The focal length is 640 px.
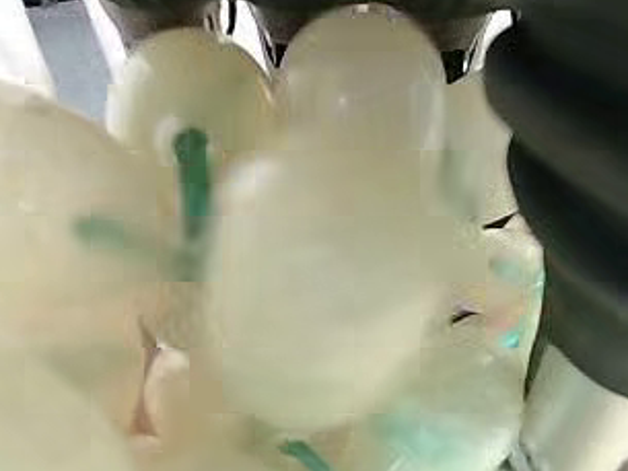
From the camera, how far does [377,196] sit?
8.5cm

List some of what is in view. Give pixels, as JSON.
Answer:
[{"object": "grapes", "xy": [213, 437]}]

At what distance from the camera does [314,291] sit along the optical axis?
0.08m

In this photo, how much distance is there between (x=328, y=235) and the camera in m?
0.08

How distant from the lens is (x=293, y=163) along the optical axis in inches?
3.30

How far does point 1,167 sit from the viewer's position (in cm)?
8.2

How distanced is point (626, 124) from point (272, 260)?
0.145 feet

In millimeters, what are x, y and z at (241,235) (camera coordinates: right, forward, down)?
(-9, 82, 0)

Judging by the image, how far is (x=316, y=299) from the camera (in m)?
0.08

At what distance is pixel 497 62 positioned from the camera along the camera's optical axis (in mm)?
63

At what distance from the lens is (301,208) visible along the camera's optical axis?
0.08 m

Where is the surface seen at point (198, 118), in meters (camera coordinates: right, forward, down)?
(-0.015, 0.090, -0.015)
